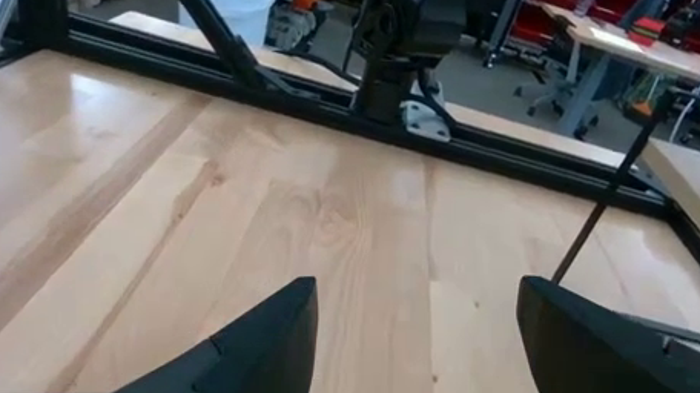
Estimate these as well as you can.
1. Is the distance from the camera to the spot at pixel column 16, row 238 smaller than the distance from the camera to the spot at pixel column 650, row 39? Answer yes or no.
Yes
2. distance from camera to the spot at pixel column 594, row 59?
2.47 meters
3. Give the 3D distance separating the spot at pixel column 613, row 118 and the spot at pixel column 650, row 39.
1.48 meters
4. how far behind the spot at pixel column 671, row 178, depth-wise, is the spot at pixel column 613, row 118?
3.37 meters
